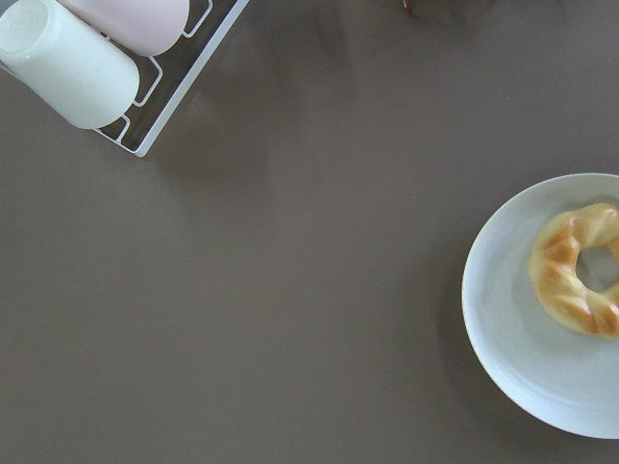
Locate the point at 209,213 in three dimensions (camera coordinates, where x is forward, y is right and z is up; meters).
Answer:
(0.458, -0.094, 0.017)

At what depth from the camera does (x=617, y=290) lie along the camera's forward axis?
1.194ft

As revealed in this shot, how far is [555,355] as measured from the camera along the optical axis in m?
0.378

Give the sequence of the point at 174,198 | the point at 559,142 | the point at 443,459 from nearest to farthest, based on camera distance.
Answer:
the point at 443,459 < the point at 559,142 < the point at 174,198

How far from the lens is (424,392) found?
39.5cm

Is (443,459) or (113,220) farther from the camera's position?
(113,220)

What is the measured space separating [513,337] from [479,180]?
0.444ft

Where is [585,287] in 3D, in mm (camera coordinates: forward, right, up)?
(369, 212, -43)

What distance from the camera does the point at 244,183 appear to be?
45.8 centimetres

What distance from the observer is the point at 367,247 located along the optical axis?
42.7 cm

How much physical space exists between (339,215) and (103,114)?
212 millimetres

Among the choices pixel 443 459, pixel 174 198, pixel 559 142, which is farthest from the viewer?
pixel 174 198

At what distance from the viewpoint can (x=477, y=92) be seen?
436 millimetres

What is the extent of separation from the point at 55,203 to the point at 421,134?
364mm

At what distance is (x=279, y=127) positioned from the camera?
0.463 metres

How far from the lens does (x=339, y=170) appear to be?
445mm

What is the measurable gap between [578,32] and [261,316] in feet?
1.255

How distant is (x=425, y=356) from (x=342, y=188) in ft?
0.533

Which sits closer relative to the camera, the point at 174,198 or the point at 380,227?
the point at 380,227

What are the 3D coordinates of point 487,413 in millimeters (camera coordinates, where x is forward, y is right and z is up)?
(384, 142, -145)

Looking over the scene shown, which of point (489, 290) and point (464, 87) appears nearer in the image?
point (489, 290)

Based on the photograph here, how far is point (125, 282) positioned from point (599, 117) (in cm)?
45.1

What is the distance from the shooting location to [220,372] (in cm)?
42.7
